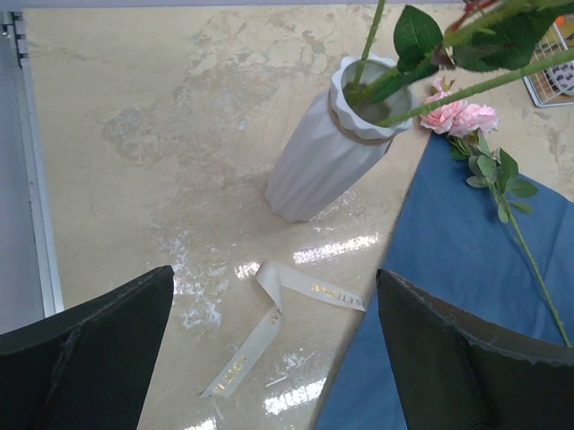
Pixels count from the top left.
How far left or right should I steer the arm to line up with the blue paper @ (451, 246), in millimetres? Just the number. Positive means right.
248

I want to know the distance between the gripper fingertips and the vase. Answer in millimetres. Just the number.
163

Is the beige ribbon @ (273, 275) inside 220 millimetres of the manipulator's finger tips?
No.

How far in the gripper's pointing direction does the blue paper lie beyond the fingertips, in millimetres? Just the number.
233

